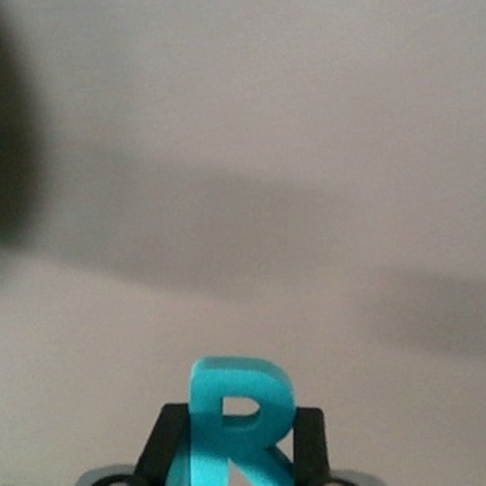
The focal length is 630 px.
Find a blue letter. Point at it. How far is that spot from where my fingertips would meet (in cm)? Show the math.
Where the fingertips would meet: pixel (241, 461), depth ≈ 16.4 cm
Blue letter: pixel (240, 439), depth ≈ 15.0 cm
Forward = object depth - fingertip depth = 15.0 - 16.4 = -1.4 cm
Right of the fingertips ≈ 0.1 cm
Down from the fingertips ≈ -1.1 cm
Straight-line distance = sqrt(forward^2 + right^2 + down^2) = sqrt((-1.4)^2 + 0.1^2 + (-1.1)^2) = 1.8 cm
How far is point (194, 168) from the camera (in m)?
0.221
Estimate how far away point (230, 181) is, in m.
0.221
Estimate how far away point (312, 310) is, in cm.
24.0
